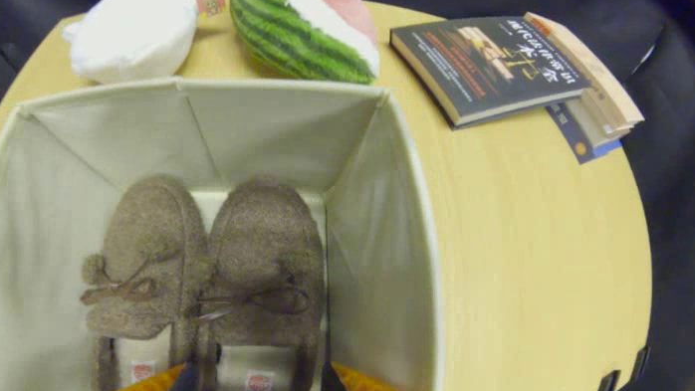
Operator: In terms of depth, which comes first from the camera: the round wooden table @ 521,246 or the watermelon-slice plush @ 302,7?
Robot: the watermelon-slice plush
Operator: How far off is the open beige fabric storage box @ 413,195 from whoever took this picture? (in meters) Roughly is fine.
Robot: approximately 0.13 meters
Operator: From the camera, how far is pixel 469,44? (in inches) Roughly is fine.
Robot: approximately 15 inches
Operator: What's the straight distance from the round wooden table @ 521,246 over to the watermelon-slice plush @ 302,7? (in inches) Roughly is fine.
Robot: approximately 14 inches
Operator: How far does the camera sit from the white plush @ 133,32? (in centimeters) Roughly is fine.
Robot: approximately 23 centimeters
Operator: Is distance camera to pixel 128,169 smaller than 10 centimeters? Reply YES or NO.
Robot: NO
